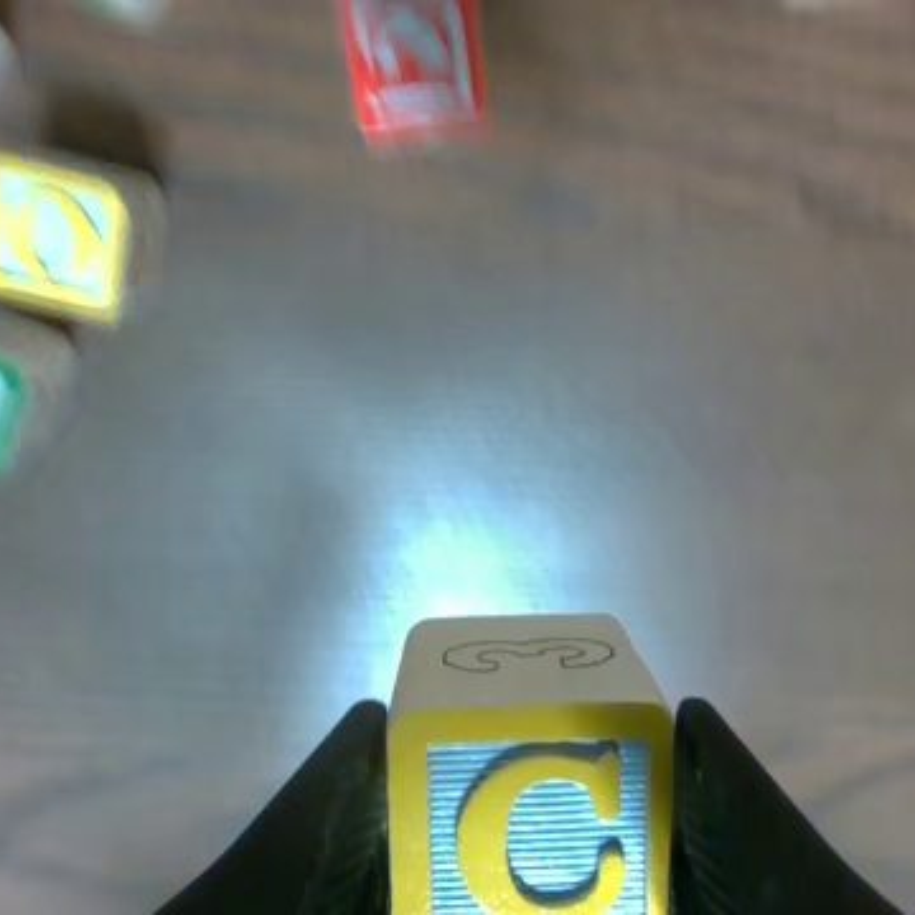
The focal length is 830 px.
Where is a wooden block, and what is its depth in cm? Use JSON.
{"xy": [415, 47], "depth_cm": 17.9}
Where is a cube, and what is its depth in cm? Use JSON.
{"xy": [69, 212], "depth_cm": 18.4}
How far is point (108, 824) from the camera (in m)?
0.285
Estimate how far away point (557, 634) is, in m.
0.105
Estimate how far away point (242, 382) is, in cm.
23.3
